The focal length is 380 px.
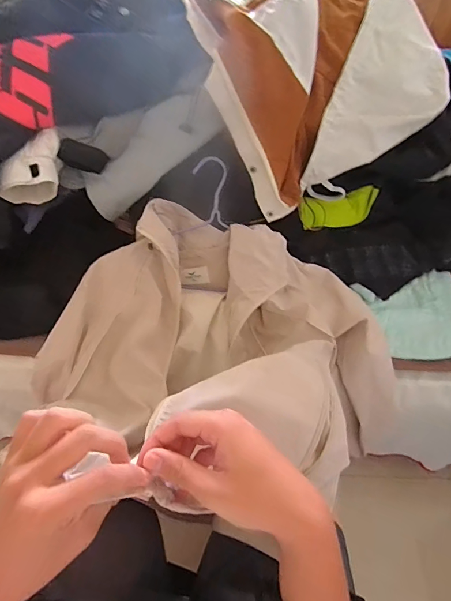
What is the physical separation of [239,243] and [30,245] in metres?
0.40

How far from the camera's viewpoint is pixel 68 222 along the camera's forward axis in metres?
0.75

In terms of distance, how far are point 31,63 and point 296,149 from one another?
0.46 meters

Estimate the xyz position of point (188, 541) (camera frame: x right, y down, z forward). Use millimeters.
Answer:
(-53, 346, 544)

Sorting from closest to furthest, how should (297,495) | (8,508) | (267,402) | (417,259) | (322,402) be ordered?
(8,508)
(297,495)
(267,402)
(322,402)
(417,259)

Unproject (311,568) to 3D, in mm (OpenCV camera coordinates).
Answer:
(61, 191, 269)

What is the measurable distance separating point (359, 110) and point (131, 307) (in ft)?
1.69

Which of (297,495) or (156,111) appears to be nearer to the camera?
(297,495)

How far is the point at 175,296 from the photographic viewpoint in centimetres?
66.8

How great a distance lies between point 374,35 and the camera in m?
0.64

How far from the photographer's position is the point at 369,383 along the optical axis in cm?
68.0

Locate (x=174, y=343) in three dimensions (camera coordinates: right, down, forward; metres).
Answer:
(-0.090, 0.076, 0.668)

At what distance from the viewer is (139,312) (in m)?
0.67

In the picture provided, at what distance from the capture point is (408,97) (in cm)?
64.2

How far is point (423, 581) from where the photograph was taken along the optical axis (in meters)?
1.21

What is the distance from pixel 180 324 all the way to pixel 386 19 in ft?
2.08

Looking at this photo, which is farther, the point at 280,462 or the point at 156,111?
the point at 156,111

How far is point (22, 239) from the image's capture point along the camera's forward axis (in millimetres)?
707

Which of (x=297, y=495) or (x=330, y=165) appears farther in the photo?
(x=330, y=165)

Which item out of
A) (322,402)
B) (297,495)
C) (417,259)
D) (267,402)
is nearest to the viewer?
(297,495)

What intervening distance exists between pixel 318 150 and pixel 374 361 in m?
0.38

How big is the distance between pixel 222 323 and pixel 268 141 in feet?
1.05

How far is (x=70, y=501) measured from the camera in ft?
0.84
